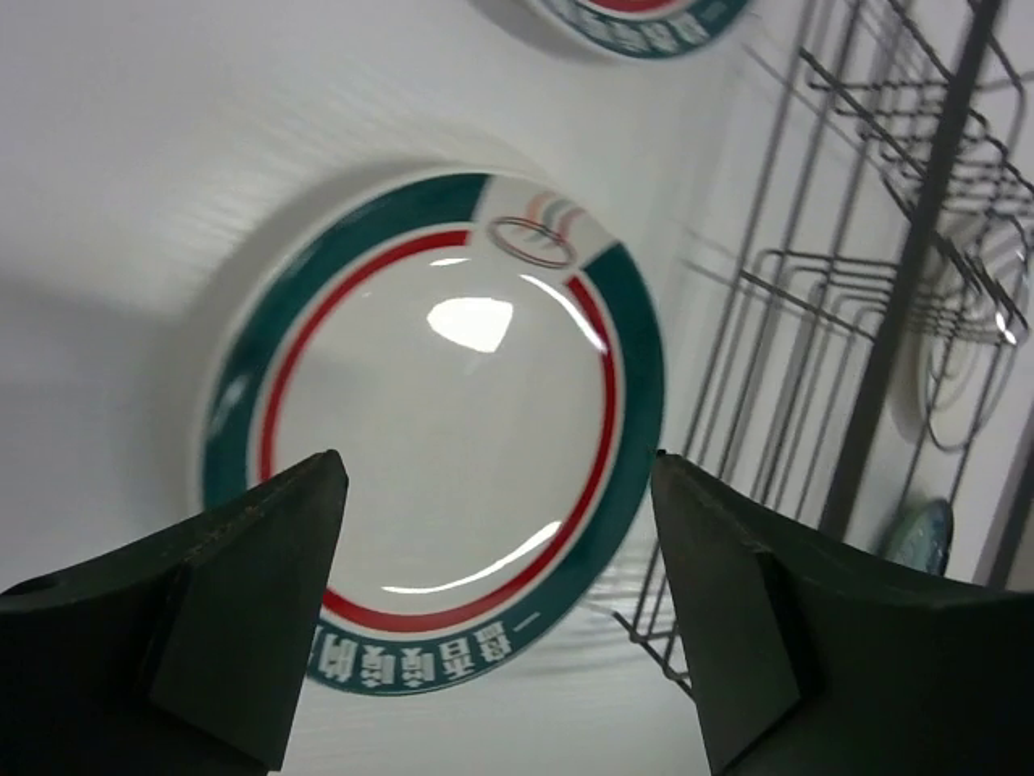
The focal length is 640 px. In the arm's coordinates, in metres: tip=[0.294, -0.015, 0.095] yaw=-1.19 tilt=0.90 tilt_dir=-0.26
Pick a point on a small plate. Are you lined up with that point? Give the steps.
Small plate: at (458, 335)
Where the gripper would land if lowered straight down: (344, 401)
Gap right in the picture ≈ 0.046 m
Gap up in the picture ≈ 0.020 m
Picture right, in the arm's axes = (cos(yaw), sin(yaw)) = (cos(-1.19), sin(-1.19)) = (0.372, -0.928)
Picture up, in the arm's axes = (-sin(yaw), cos(yaw)) = (0.928, 0.372)
Move = gap right × picture right + gap up × picture up = 0.046 × (0.372, -0.928) + 0.020 × (0.928, 0.372) = (0.036, -0.035) m
New position = tip + move = (0.294, -0.015) + (0.036, -0.035) = (0.330, -0.050) m
Distance to move = √(0.036² + (-0.035)²) = 0.050 m
Lined up (within 0.02 m)? 0.050 ≥ 0.02, so no
